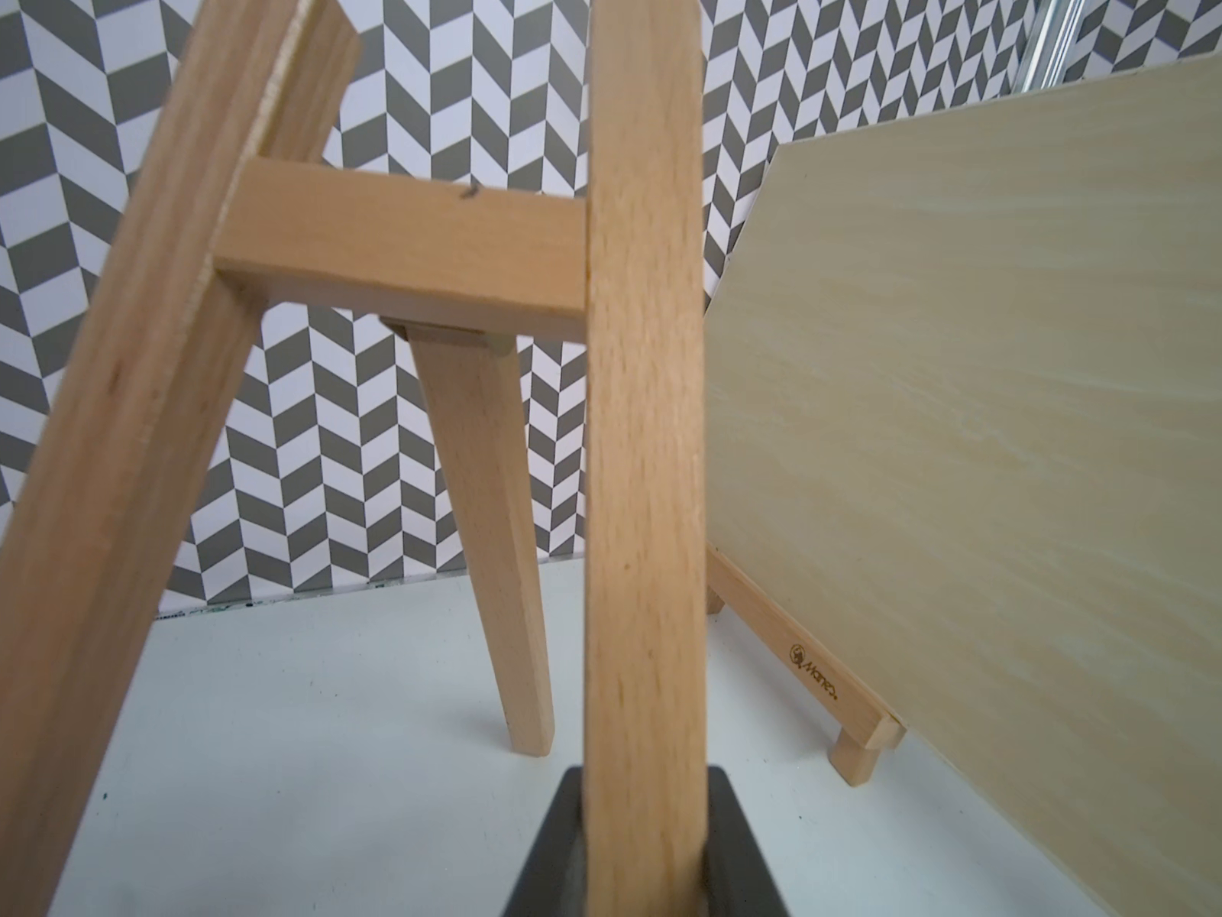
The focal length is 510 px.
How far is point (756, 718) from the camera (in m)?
0.300
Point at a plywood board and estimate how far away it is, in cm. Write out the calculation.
Location: (1010, 310)
Edges: (1007, 99), (1007, 814)
Apparent size = 814 - 99 = 715 px
Actual size ≈ 31.4 cm
Depth = focal length * actual size / apparent size = 510 * 31.4 / 715 = 22.4 cm
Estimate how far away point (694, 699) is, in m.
0.084
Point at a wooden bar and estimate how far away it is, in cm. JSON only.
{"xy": [33, 673], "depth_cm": 8.2}
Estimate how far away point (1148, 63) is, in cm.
50.7
